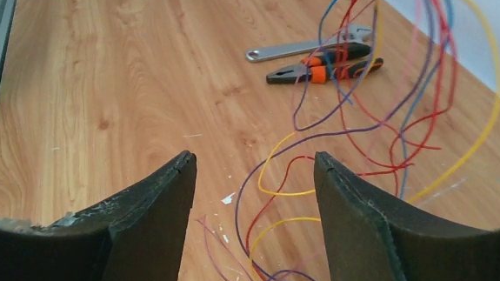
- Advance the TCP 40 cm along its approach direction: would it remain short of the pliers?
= no
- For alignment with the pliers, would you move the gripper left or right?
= right
